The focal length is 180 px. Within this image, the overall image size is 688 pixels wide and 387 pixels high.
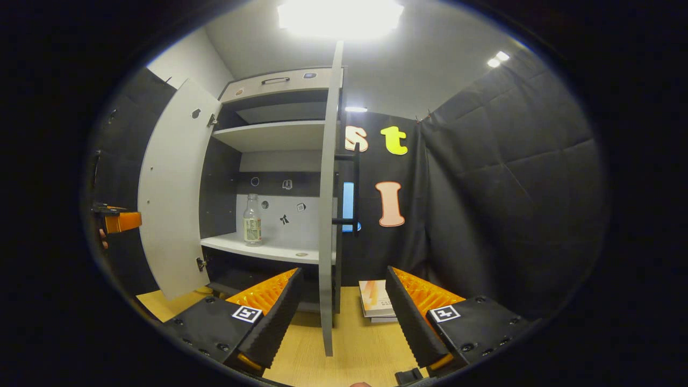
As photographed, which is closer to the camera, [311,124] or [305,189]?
[311,124]

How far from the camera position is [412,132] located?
3.885ft

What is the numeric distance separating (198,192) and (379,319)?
0.89 m

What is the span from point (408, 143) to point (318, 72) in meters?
0.89

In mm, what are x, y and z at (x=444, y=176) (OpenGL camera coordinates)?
(630, 149, -929)

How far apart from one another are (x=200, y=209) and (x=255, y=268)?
1.371 feet

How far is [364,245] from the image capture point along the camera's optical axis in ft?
3.20

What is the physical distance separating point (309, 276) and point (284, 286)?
2.169 ft

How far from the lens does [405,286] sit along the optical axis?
0.11 meters

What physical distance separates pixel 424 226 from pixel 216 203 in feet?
3.90

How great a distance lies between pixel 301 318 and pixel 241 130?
0.85m

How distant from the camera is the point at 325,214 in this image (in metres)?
0.23

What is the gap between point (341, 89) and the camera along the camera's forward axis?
483mm

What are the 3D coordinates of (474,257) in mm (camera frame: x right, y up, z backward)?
(669, -349, -631)

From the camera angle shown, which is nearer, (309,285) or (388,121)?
(309,285)

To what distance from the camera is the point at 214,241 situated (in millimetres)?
492

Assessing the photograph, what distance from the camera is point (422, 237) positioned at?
1.01 metres

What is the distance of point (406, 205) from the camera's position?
1.06m

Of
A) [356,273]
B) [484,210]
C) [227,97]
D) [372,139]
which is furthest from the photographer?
[372,139]

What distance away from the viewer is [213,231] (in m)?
0.55

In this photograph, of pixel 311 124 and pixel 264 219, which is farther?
pixel 264 219

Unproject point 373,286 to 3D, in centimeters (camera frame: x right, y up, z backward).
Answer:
(14.1, -48.0, -69.6)

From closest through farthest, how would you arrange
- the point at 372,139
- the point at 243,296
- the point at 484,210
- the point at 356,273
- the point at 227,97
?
the point at 243,296
the point at 227,97
the point at 484,210
the point at 356,273
the point at 372,139
